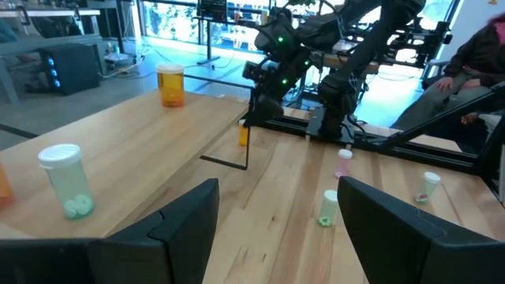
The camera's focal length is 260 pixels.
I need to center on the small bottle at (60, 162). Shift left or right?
left
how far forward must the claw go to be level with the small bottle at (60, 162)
84mm ahead.
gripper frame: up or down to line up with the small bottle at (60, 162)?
You'd move down.
